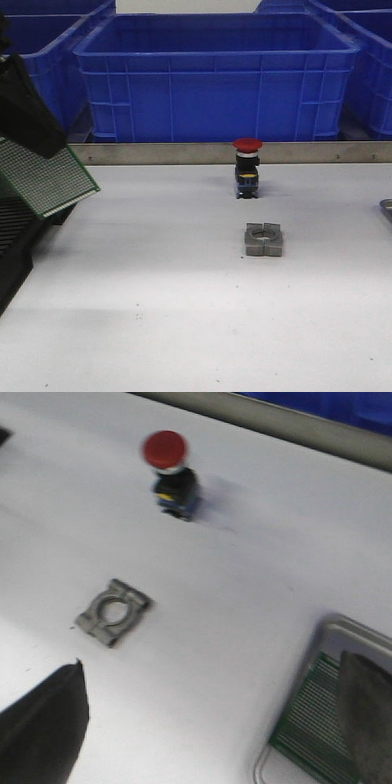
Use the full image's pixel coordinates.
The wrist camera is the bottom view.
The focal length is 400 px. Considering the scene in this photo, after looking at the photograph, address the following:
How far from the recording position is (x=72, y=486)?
420 mm

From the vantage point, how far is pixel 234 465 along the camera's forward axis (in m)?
0.410

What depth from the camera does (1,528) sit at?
0.406 metres

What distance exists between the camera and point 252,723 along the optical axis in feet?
0.980

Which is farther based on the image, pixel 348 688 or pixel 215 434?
pixel 215 434

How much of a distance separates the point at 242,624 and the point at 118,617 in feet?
0.345

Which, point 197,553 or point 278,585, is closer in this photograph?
point 278,585

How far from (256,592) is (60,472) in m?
0.250

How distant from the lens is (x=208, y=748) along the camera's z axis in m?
0.295

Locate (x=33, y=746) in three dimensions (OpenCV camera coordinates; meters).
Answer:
(-0.034, 0.033, 0.086)

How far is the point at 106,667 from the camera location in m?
0.329

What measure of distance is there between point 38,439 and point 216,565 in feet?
0.864

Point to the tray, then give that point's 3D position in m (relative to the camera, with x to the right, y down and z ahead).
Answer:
(337, 632), at (0.112, 0.035, 0.319)

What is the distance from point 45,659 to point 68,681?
10.03 inches

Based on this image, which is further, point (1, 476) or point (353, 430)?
point (1, 476)

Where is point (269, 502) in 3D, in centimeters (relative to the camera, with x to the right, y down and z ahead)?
(7.1, -8.2, 38.5)

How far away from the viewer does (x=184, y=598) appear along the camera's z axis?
1.147 ft

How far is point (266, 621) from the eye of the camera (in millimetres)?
333
